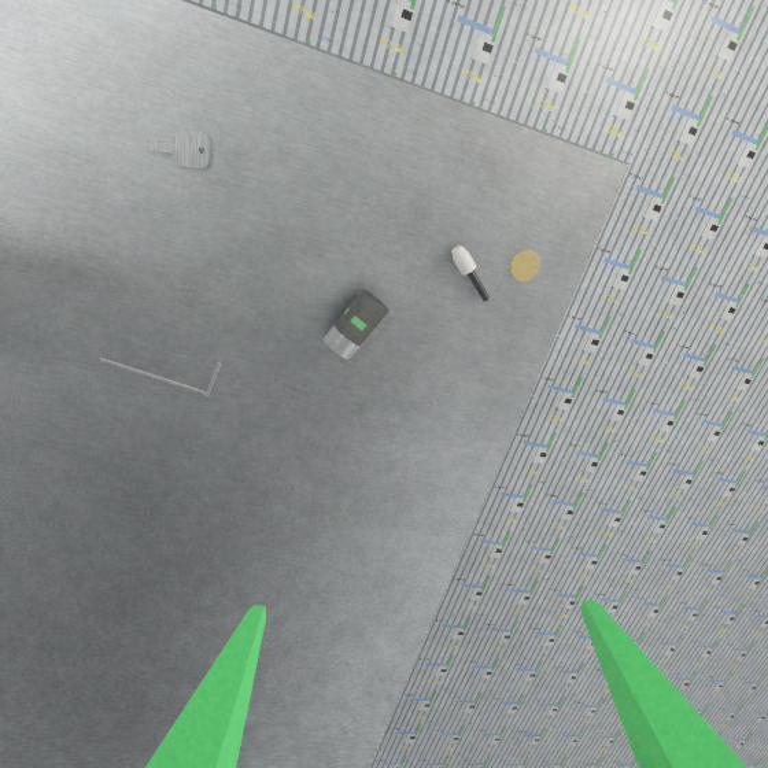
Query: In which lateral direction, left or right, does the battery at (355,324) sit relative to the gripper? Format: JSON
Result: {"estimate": "left"}
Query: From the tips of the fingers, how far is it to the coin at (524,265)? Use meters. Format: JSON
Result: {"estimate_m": 0.35}
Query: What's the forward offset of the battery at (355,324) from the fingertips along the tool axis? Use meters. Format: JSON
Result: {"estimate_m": 0.29}
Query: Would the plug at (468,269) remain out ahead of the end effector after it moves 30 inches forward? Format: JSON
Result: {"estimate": false}
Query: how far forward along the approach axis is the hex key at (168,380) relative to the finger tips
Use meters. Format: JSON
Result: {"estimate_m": 0.29}
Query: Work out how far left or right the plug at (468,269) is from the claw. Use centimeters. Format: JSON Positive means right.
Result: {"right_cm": 6}
